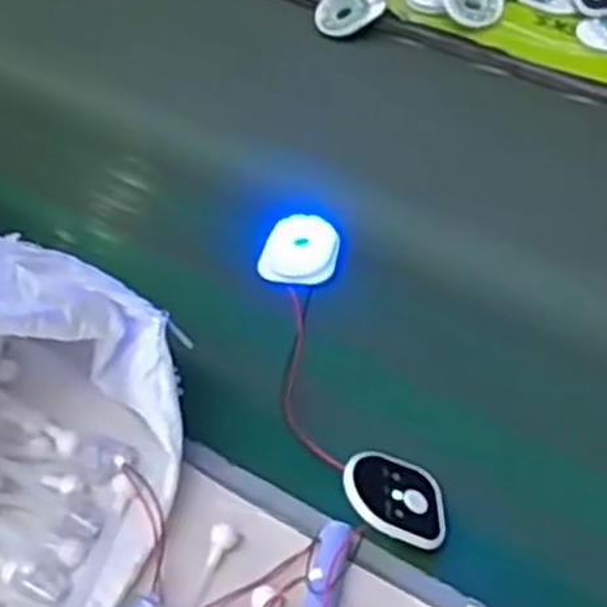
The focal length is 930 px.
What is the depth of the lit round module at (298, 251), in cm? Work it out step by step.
Opposite edges: (259, 253), (340, 253)
Actual span ≈ 5.2 cm
Apparent span = 340 − 259 = 81 px
Depth = focal length × actual span / apparent span = 930 × 5.2 / 81 = 59.7 cm
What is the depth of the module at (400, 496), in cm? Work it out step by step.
Opposite edges: (341, 476), (446, 520)
Actual span ≈ 5.7 cm
Apparent span = √((446 − 341)² + (520 − 476)²) = 114 px
Depth = focal length × actual span / apparent span = 930 × 5.7 / 114 = 46.5 cm
